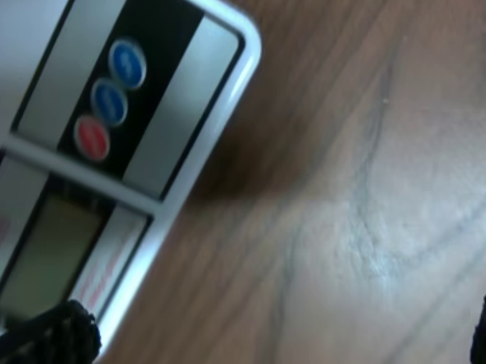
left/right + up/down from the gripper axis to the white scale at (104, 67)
Left: 2 inches / up: 2 inches.
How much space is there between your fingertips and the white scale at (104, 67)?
Approximately 4 inches.
